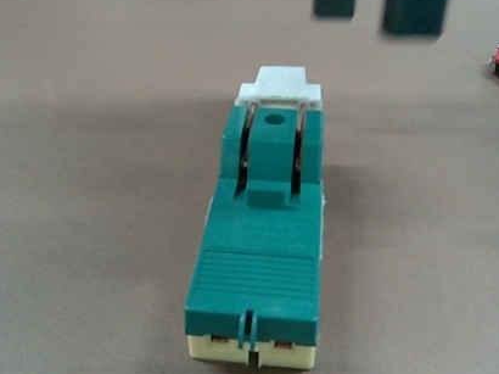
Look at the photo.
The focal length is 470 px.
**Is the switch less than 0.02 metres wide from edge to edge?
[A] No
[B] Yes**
A

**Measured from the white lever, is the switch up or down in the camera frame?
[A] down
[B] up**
A

